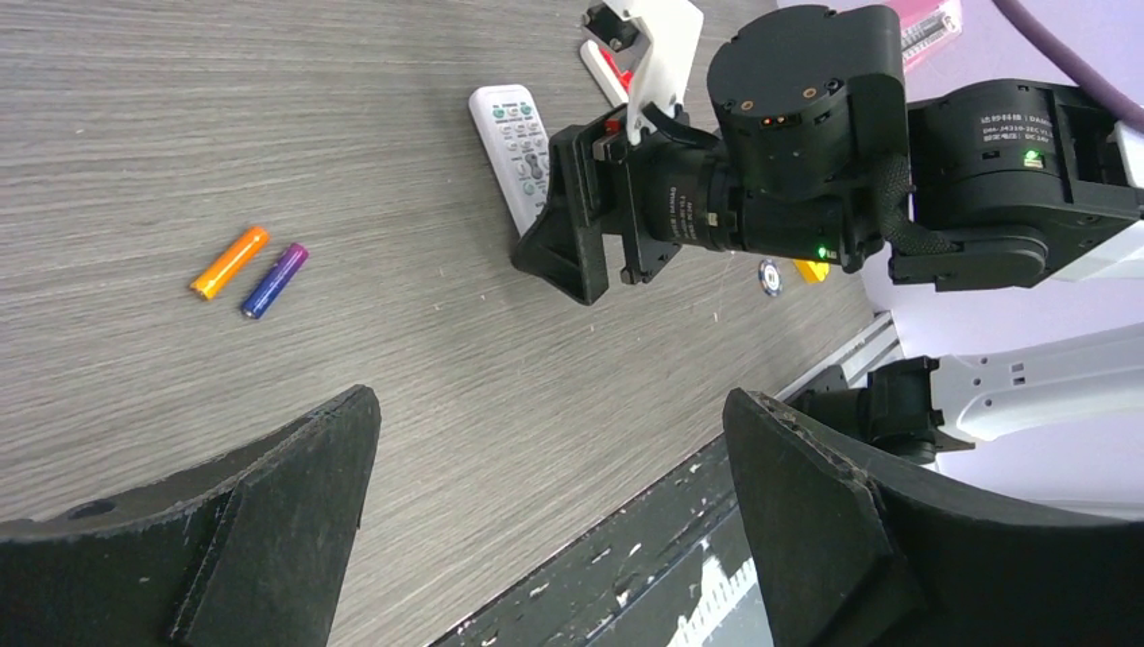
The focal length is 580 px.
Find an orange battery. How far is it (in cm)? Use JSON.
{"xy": [220, 272], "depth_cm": 27.1}
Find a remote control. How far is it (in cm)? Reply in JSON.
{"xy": [502, 107], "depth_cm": 39.0}
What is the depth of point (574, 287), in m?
0.363
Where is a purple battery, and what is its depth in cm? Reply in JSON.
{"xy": [296, 255], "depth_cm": 29.5}
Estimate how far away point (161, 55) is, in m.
0.280
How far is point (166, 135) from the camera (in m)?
0.275
